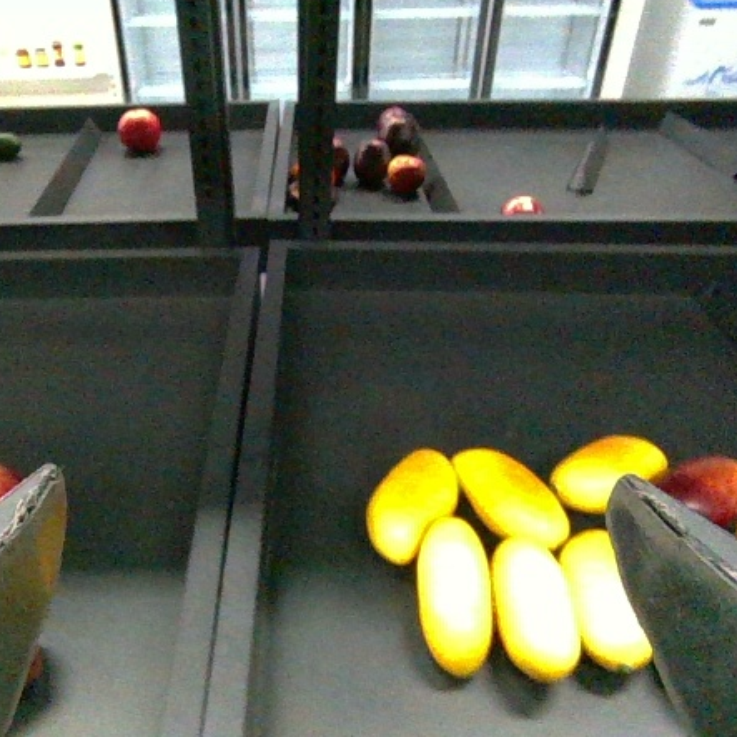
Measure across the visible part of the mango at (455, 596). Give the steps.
Real span: about 5.3 cm
Edge pixels: (418, 599), (491, 595)
Apparent span = sqrt((491 - 418)^2 + (599 - 595)^2) = 73 px
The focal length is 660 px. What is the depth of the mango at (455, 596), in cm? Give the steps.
Depth = focal length * real span / apparent span = 660 * 5.3 / 73 = 47.9 cm
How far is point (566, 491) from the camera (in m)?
0.600
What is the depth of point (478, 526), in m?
0.598
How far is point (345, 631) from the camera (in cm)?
51.7
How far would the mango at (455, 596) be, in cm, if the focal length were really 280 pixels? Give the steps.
Depth = focal length * real span / apparent span = 280 * 5.3 / 73 = 20.3 cm
